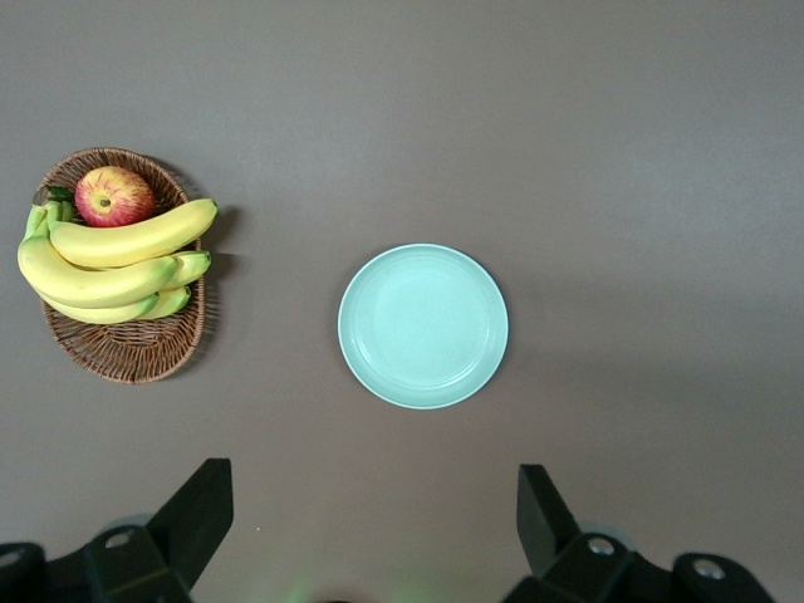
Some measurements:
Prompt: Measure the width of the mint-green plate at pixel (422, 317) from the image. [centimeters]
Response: About 19.8 cm

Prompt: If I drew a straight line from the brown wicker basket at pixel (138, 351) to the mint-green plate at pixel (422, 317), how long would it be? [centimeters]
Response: About 36.2 cm

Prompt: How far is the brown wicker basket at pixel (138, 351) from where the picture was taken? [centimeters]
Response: About 61.3 cm

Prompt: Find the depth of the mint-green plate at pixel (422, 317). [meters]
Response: About 0.589 m

